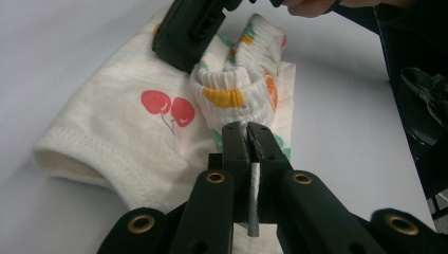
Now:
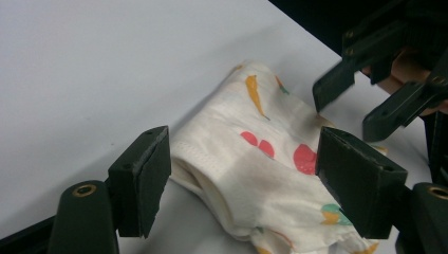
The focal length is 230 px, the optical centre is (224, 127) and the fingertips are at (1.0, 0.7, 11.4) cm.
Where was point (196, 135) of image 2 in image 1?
[74, 115]
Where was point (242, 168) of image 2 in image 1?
[139, 143]
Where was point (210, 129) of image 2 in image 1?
[94, 103]
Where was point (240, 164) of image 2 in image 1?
[136, 138]
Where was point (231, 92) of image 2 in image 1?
[131, 49]
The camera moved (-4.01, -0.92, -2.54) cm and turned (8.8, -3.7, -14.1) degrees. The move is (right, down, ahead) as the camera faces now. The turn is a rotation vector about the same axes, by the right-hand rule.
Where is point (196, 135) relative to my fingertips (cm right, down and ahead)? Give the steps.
Same point in image 1: (74, 115)
Lens distortion: small
With the camera's turn undone = (74, 115) rotated by (-8.8, 3.7, 14.1) degrees = (98, 117)
Parallax in x = 98 - 196 = -98 px
Pixels from centre = 98 - 224 = -126 px
Depth = (focal length · move right - pixels from centre · move ahead) / parallax = (230 · (-4.01) - (-126) · (-2.54)) / (-98) = (-922.3 - 320.04) / (-98) = -1242.34 / (-98) = 12.7 cm
Right of the camera = (x - centre x) · depth / focal length = (196 - 224) · 12.7 / 230 = -1.5 cm
Down from the camera = (y - centre y) · depth / focal length = (135 - 127) · 12.7 / 230 = 0.4 cm
From the fingertips = (right, down, depth) - fingertips = (-1.5, 0.4, 12.7) - (1.0, 0.7, 11.4) = (-2.5, -0.3, 1.3) cm
Between the fingers? maybe
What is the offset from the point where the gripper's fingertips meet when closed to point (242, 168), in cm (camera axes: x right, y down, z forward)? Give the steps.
Same point in image 1: (139, 143)
Lens distortion: small
With the camera's turn undone = (139, 143) rotated by (-8.8, 3.7, 14.1) degrees = (149, 159)
Parallax in x = 149 - 242 = -93 px
Pixels from centre = 149 - 224 = -75 px
Depth = (focal length · move right - pixels from centre · move ahead) / parallax = (230 · (-4.01) - (-75) · (-2.54)) / (-93) = (-922.3 - 190.5) / (-93) = -1112.8 / (-93) = 12.0 cm
Right of the camera = (x - centre x) · depth / focal length = (242 - 224) · 12.0 / 230 = 0.9 cm
Down from the camera = (y - centre y) · depth / focal length = (168 - 127) · 12.0 / 230 = 2.1 cm
From the fingertips = (right, down, depth) - fingertips = (0.9, 2.1, 12.0) - (1.0, 0.7, 11.4) = (-0.1, 1.4, 0.6) cm
Between the fingers? maybe
